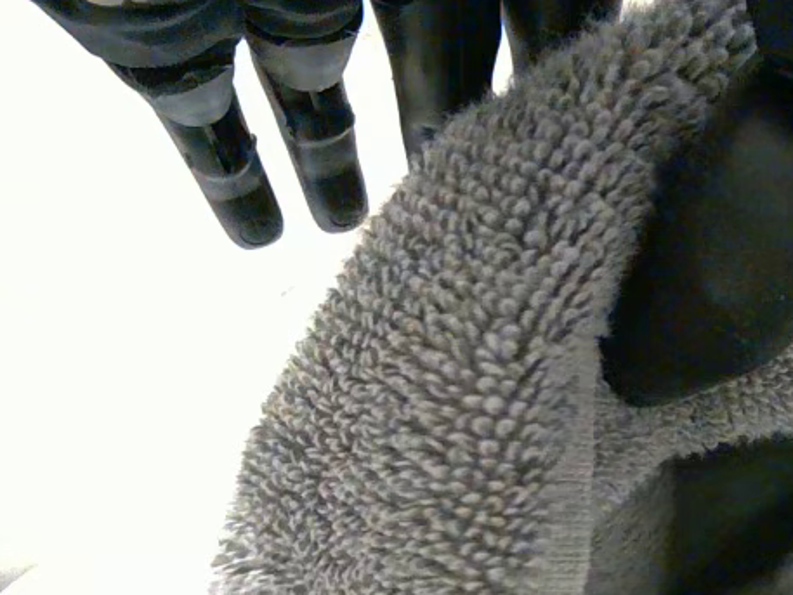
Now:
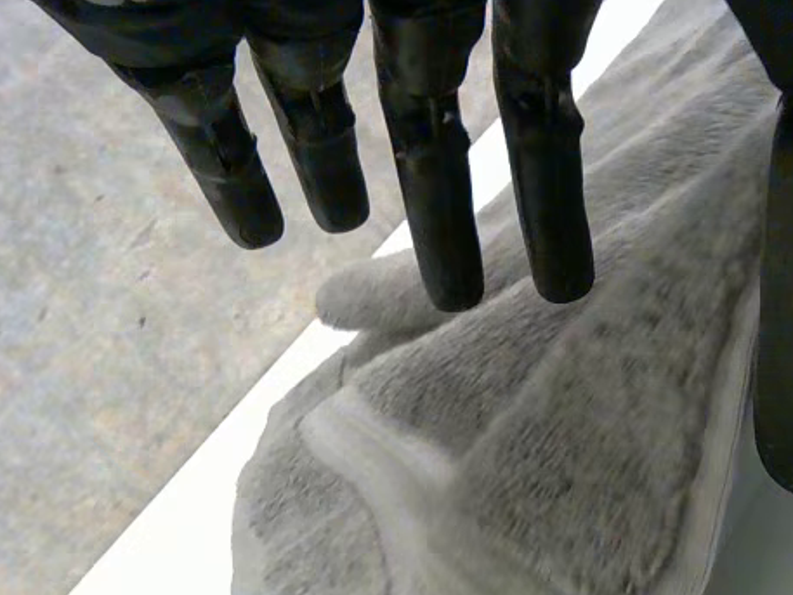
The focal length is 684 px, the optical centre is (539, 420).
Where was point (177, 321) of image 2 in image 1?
[311, 302]
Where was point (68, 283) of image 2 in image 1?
[236, 246]
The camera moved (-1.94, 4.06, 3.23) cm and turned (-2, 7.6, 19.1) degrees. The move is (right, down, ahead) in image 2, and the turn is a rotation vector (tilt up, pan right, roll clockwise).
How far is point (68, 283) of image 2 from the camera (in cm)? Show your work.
Same point in image 1: (236, 246)
Lens distortion: small
Without the rotation = (236, 246) rotated by (2, -7.6, -19.1) degrees = (69, 341)
Parallax in y = 341 - 283 = 58 px
Pixels from centre = 341 - 420 = -79 px
Depth = (focal length × move down - pixels from centre × move ahead) / parallax = (684 × 4.06 - (-79) × 3.23) / 58 = (2777.04 - (-255.17)) / 58 = 3032.21 / 58 = 52.3 cm
